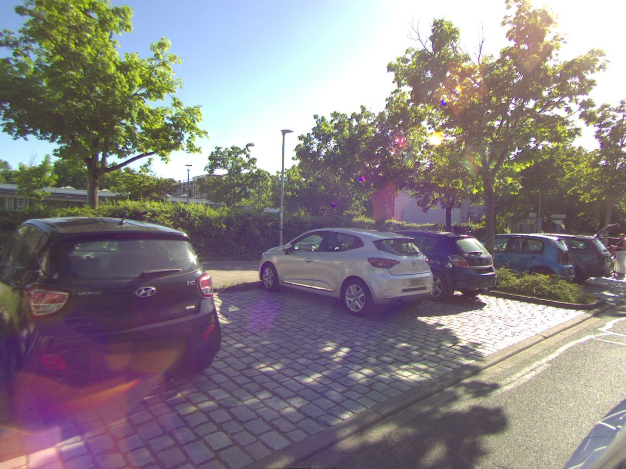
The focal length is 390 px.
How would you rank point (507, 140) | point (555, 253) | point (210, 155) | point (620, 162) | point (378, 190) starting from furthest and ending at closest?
point (210, 155), point (378, 190), point (620, 162), point (555, 253), point (507, 140)

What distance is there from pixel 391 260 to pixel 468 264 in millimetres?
2481

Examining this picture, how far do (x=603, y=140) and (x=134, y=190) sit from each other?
29057 millimetres

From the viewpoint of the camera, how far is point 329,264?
23.5ft

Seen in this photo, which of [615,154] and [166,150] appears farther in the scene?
[615,154]

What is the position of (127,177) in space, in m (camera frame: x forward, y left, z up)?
(27.78, 13.55, 3.99)

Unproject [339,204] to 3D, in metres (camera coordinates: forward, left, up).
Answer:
(40.93, -2.71, 3.03)

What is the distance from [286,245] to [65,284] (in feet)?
17.5

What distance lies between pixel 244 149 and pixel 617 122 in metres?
25.2

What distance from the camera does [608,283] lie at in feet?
41.0

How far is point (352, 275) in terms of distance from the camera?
695 centimetres

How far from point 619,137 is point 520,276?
10857 millimetres

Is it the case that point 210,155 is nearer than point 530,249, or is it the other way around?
point 530,249

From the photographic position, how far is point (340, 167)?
20.7 metres

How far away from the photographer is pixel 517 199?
30.3 meters

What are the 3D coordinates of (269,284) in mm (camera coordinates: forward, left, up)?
(8562, 964, -1062)

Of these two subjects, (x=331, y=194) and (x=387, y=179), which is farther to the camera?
(x=331, y=194)

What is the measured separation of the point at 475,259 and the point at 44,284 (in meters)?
7.55

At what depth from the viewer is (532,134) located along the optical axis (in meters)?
10.5

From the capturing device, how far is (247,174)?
32.5 meters

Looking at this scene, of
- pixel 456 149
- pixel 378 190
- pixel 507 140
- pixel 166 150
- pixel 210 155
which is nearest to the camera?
pixel 507 140

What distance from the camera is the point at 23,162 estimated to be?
24441 mm

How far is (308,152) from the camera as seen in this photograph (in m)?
19.8
